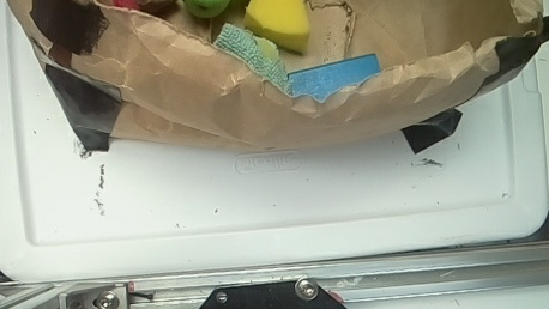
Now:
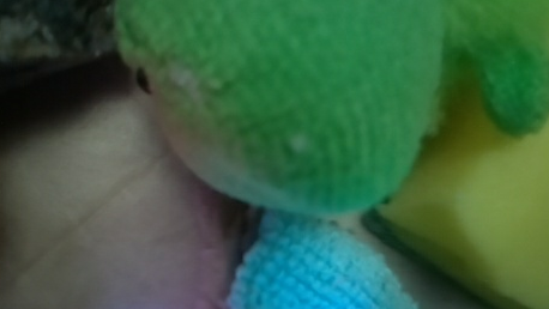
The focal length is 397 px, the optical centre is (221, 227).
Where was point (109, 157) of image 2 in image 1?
[178, 28]
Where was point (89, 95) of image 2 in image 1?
[172, 15]
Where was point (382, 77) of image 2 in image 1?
out of view
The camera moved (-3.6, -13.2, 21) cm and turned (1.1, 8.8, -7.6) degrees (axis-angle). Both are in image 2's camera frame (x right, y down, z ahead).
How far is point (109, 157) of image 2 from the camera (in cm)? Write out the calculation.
Same point in image 1: (178, 28)
Lens distortion: small
With the camera's turn undone = (178, 28) rotated by (-1.1, -8.8, 7.6) degrees = (143, 25)
Parallax in y = 25 - 157 = -132 px
Pixels from centre = 25 - 227 = -202 px
Depth = (focal length * move down - pixels from centre * move ahead) / parallax = (397 * (-13.2) - (-202) * 21) / (-132) = (-5240.4 - (-4242)) / (-132) = -998.4 / (-132) = 7.6 cm
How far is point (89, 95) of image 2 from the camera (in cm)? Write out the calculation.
Same point in image 1: (172, 15)
Lens distortion: too large to triangulate
Depth ≈ 6.8 cm
